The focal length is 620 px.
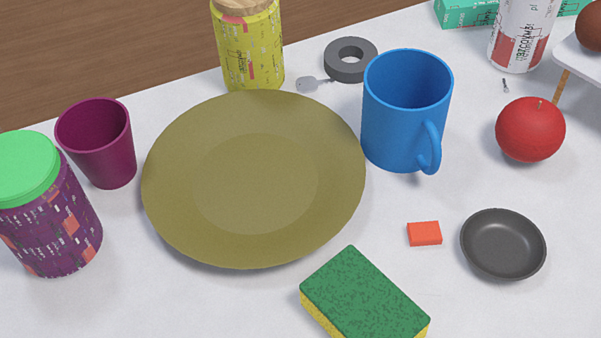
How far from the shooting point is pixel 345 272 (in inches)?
22.55

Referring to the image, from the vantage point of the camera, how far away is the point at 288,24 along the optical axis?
1185mm

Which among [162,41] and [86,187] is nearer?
[86,187]

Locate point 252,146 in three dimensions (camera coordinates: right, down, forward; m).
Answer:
(-0.055, -0.026, 0.713)

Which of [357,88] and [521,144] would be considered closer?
[521,144]

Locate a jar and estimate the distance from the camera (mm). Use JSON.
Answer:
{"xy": [38, 204], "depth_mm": 532}

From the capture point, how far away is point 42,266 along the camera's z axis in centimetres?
59.7

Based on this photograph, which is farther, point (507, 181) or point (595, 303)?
point (507, 181)

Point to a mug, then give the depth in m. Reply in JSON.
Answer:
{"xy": [400, 128], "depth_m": 0.628}

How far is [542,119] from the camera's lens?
64.0 cm

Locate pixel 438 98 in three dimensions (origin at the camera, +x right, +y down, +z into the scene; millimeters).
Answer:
(151, -78, 682)

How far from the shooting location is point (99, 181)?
669 millimetres

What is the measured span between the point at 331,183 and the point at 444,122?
135mm

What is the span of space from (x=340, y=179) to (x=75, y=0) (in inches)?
22.59

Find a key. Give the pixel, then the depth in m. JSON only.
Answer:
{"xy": [310, 84], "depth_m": 0.772}

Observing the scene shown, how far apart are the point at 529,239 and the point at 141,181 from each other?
1.330 feet

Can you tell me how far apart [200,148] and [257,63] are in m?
0.118

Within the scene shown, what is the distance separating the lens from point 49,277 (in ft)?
2.014

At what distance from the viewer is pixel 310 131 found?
2.346ft

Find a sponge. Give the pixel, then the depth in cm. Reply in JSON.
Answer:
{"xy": [362, 304], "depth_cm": 55.2}

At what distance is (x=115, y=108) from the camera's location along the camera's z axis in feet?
2.189
